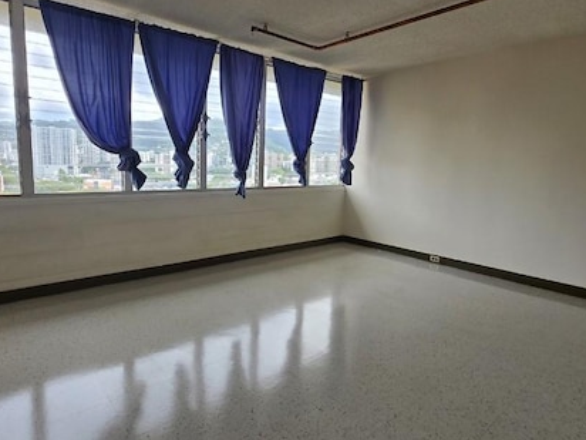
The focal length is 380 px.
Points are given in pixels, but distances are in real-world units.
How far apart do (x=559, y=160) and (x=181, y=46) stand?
3.89 meters

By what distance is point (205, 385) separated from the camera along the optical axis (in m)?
2.15

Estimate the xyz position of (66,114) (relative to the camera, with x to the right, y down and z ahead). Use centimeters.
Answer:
(-200, -93, 313)

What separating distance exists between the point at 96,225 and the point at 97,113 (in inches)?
40.9

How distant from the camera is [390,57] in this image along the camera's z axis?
14.7 feet

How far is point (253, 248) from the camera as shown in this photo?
484 centimetres

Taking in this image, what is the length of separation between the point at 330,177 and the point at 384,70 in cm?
164

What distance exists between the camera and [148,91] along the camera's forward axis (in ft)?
11.8

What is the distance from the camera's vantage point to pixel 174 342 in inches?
102

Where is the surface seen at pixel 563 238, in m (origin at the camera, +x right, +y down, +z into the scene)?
(2.66, 0.17, 4.00)

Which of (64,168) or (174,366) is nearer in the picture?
(174,366)

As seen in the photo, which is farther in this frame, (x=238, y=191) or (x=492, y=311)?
(x=238, y=191)

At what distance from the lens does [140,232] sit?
12.3 ft

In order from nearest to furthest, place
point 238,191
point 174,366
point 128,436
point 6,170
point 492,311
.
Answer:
point 128,436 → point 174,366 → point 6,170 → point 492,311 → point 238,191

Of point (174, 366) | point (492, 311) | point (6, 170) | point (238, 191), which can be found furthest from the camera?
point (238, 191)

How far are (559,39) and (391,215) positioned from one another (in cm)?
261

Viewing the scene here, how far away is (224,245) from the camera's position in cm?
451

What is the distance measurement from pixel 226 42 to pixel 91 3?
4.64 ft

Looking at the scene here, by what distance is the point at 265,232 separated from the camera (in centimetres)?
492

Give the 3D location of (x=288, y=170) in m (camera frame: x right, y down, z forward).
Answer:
(-0.09, -0.70, 5.17)

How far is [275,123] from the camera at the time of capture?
4910mm

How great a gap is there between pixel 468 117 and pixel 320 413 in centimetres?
383
